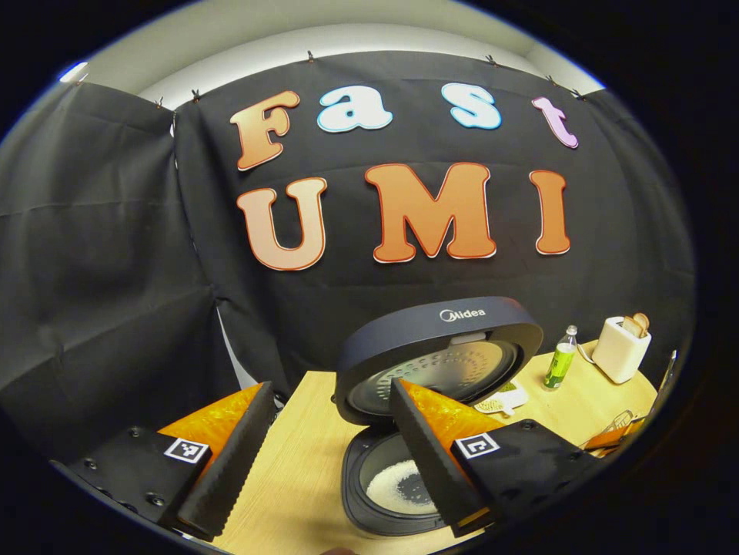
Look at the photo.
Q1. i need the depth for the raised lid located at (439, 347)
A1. approx. 0.178 meters

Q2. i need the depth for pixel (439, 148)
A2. approx. 0.608 meters

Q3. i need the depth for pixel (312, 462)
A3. approx. 0.367 meters

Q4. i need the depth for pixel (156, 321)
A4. approx. 0.520 meters

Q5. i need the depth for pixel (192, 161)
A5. approx. 0.709 meters

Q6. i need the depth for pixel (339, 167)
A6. approx. 0.659 meters

